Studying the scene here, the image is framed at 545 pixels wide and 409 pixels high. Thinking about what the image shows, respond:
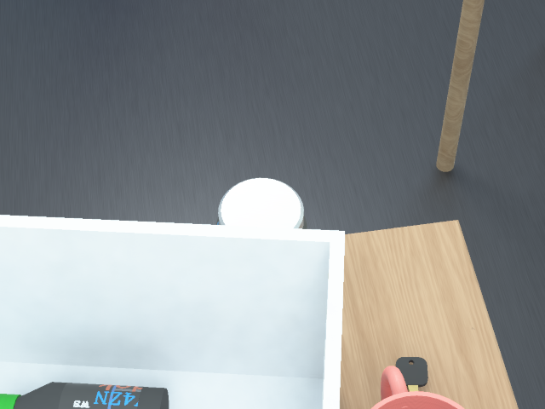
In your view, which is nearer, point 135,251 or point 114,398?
point 135,251

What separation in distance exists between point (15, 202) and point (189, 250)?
1099mm

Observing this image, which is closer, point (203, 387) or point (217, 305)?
point (217, 305)

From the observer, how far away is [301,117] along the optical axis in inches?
71.54

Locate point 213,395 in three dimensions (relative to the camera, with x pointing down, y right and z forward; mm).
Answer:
(135, -42, 782)

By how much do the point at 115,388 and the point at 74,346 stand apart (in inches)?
2.22

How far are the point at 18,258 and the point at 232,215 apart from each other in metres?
0.139

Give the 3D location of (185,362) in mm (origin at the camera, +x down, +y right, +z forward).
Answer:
(112, -62, 784)

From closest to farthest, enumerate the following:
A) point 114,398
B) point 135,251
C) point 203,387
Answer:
point 135,251
point 114,398
point 203,387

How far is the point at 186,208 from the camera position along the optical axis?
170.4cm

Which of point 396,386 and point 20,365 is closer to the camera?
point 396,386

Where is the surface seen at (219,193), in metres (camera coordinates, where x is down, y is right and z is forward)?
(-0.017, -0.083, 1.721)

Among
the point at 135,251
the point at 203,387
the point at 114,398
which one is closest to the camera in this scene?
the point at 135,251

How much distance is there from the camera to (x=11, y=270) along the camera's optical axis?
705 millimetres

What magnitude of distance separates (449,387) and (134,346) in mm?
225

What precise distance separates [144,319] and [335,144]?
3.511 feet

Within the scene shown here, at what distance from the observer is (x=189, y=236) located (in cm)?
66.2

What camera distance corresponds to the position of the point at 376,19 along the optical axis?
195.8cm

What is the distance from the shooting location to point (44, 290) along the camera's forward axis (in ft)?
2.366

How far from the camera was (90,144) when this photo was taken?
5.860 ft

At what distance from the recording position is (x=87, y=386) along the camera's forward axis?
73.9cm

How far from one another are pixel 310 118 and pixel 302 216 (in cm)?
110.2

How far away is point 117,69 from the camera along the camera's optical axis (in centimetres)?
188.9
